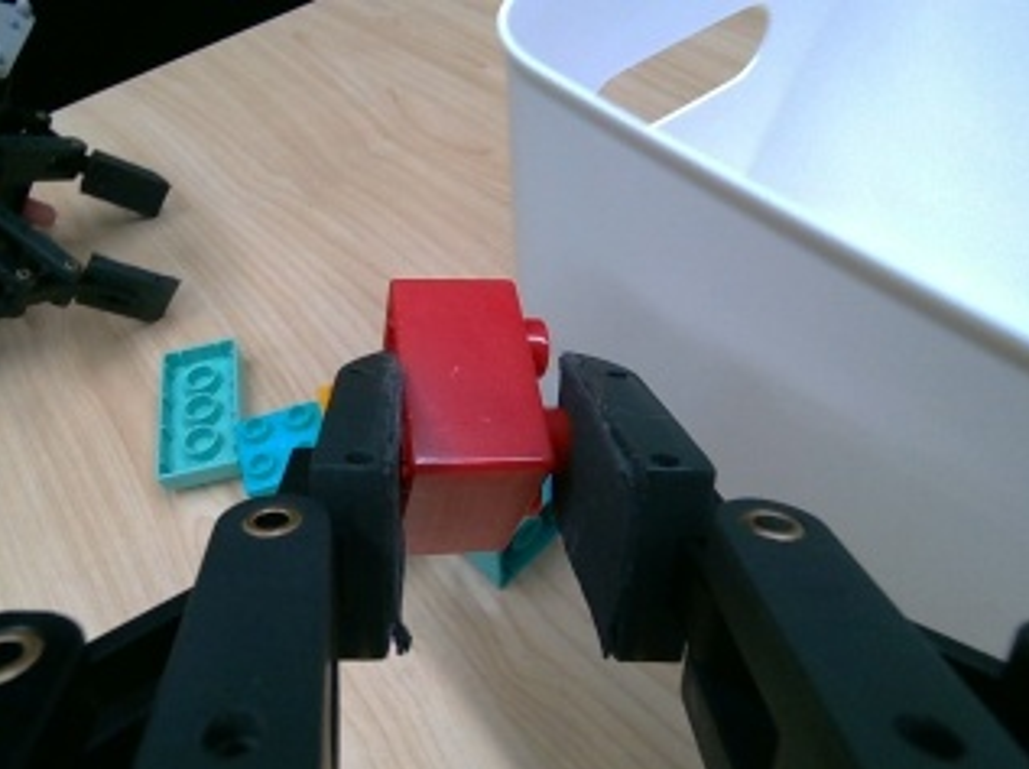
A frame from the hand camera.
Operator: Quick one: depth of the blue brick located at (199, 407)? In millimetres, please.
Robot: 285
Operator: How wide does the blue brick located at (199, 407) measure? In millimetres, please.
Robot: 31
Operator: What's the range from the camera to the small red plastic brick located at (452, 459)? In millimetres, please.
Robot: 94
